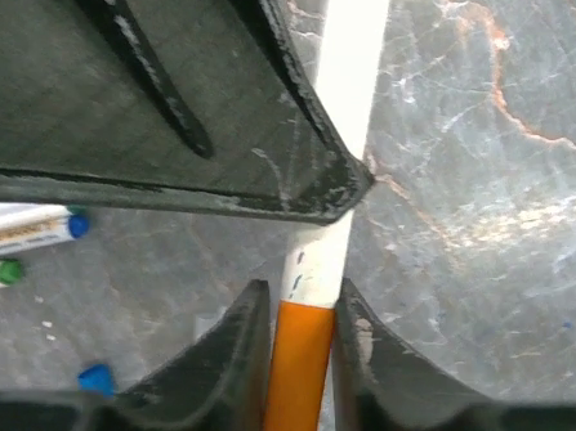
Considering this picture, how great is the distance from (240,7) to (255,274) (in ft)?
0.629

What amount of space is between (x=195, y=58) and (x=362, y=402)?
0.196ft

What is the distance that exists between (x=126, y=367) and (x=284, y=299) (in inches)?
7.80

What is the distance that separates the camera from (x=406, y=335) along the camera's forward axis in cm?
27.1

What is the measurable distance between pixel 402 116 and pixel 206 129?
17.7cm

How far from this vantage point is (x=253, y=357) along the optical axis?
3.67 inches

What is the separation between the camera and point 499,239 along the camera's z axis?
26.0 cm

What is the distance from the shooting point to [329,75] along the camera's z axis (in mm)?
115

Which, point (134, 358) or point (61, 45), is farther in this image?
point (134, 358)

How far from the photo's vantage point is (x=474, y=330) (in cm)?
26.7

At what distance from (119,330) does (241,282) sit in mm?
69

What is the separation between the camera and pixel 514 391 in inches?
10.62

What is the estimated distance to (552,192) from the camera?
0.833 ft

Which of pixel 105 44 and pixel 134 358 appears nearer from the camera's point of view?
pixel 105 44

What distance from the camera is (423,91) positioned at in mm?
254

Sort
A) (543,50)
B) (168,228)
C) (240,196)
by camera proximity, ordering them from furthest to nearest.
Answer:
1. (168,228)
2. (543,50)
3. (240,196)

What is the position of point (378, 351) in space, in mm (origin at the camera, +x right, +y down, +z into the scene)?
(15, 23, 94)

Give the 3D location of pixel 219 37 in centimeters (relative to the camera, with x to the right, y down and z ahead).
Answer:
(-1.1, -3.0, 9.4)

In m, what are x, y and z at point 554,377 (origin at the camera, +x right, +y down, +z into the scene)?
(0.131, 0.080, 0.266)

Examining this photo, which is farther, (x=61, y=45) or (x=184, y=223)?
(x=184, y=223)

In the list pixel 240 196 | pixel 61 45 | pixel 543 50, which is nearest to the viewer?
pixel 61 45

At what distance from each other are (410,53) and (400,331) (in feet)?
0.434

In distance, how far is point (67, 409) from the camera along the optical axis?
35 mm
